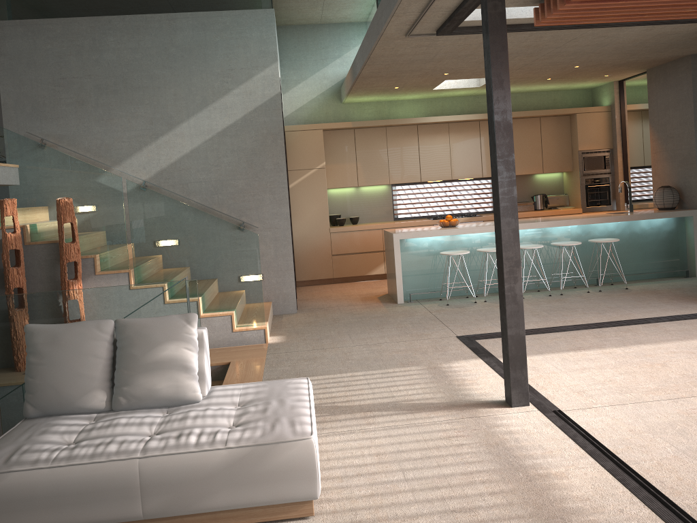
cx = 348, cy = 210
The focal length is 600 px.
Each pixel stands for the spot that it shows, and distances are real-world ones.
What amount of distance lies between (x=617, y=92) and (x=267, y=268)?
647 cm

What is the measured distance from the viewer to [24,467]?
264 cm

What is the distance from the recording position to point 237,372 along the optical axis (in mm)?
5173

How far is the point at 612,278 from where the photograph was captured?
789 cm

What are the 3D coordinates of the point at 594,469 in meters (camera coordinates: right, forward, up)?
(1.25, 3.06, -1.31)

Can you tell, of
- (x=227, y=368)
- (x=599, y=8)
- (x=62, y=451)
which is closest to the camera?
(x=62, y=451)

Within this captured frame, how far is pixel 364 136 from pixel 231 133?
9.79ft

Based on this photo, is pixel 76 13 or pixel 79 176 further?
pixel 76 13

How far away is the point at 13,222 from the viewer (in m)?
5.75

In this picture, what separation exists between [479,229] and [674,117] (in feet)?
10.8

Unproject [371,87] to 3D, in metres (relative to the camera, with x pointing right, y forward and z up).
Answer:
(0.34, 8.75, 1.80)

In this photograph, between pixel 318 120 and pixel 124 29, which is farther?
pixel 318 120

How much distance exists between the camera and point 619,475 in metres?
2.97

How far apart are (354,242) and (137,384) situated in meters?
6.51

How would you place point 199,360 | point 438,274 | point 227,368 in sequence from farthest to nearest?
point 438,274 → point 227,368 → point 199,360

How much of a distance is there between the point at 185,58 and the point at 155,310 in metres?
4.23

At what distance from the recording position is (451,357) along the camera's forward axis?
5166mm

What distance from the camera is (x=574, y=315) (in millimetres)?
6372

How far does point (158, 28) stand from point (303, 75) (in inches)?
127

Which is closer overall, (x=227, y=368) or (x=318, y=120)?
(x=227, y=368)

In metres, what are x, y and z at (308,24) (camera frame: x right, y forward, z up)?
(-0.68, 10.09, 3.12)

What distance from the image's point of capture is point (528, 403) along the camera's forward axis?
3964mm

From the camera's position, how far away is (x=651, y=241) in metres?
8.13
